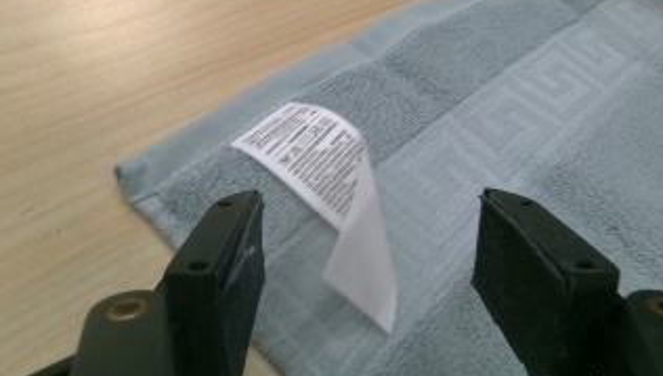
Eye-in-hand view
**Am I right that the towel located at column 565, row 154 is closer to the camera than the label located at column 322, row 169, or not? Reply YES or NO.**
NO

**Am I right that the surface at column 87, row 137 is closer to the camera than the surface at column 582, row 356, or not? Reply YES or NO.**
NO

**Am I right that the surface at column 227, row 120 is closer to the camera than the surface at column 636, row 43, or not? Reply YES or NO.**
YES

